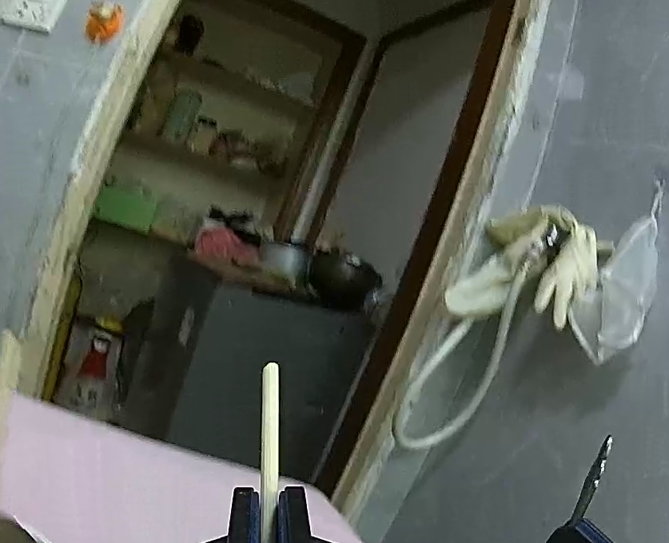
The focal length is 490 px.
Looking at this photo, what's the depth of the table at (132, 478) (inches)? Roughly is fine.
15 inches.
